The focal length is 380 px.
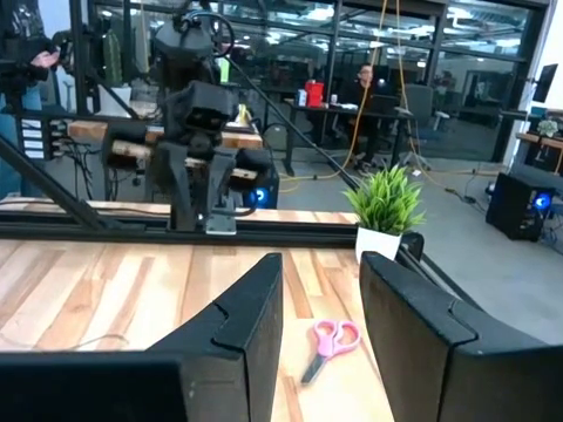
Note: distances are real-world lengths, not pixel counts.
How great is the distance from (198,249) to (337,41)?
431.0cm

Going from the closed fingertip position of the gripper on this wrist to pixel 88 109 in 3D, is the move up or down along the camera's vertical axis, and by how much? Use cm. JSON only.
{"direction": "up", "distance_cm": 47.3}

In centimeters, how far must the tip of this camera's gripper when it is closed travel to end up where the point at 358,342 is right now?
38.7

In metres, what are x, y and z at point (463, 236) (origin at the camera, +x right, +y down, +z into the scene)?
(1.518, 0.210, 3.091)

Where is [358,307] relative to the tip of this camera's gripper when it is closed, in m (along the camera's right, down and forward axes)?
(0.091, 0.116, 0.413)

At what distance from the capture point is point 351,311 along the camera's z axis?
514 millimetres

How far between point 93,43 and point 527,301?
8.771ft

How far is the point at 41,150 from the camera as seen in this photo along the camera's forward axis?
5.464 ft

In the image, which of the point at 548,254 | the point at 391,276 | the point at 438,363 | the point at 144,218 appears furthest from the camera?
the point at 548,254

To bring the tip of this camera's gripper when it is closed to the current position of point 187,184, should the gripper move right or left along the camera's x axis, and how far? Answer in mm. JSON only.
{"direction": "left", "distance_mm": 117}

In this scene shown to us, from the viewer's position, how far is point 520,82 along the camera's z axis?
4818mm

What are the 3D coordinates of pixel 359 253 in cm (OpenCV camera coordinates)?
(13.1, 7.2, 63.3)

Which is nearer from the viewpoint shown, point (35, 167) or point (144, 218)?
point (35, 167)

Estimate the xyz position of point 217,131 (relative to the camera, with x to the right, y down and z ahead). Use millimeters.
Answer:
(-74, -92, 445)

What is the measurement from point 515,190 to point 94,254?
3.45 m

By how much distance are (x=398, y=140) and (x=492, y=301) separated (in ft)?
9.35

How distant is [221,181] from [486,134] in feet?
17.89

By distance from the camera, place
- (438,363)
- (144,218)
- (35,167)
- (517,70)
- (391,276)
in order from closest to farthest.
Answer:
1. (438,363)
2. (391,276)
3. (35,167)
4. (144,218)
5. (517,70)

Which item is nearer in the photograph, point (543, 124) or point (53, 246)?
point (53, 246)

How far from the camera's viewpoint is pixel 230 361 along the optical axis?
0.05 m

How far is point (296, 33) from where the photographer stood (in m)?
4.27

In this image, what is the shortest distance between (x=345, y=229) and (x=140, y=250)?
0.37 metres

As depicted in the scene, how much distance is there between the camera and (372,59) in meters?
4.47

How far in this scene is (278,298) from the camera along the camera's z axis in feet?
0.29

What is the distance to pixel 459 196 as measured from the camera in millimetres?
4212

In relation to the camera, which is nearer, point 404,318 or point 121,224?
point 404,318

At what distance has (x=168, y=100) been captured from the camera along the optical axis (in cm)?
44.0
